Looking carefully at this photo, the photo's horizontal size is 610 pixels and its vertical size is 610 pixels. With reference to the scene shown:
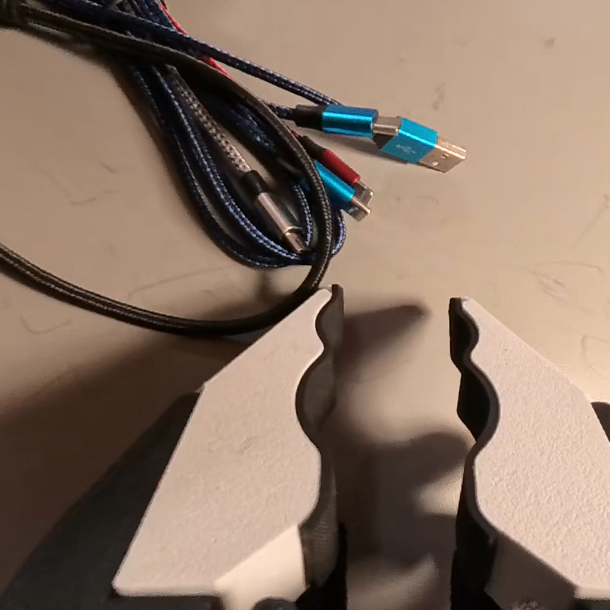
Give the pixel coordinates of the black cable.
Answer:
(97, 297)

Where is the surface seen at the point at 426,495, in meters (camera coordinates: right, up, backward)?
(0.037, -0.057, -0.137)

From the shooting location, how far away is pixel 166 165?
6.58 inches

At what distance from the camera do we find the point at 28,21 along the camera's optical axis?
17.4 centimetres

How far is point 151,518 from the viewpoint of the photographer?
7.5cm

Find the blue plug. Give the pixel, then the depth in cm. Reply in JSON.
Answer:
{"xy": [419, 147], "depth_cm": 16.3}

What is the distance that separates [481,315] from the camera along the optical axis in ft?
0.385

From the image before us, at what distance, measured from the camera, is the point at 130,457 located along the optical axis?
3.42 inches

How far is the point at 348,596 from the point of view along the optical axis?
0.127 m

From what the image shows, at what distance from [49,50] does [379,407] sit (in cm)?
14.7

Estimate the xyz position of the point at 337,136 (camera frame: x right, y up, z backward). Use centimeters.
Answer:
(1.4, 5.6, -17.6)

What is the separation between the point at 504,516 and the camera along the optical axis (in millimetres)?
66

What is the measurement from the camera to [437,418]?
0.145 m
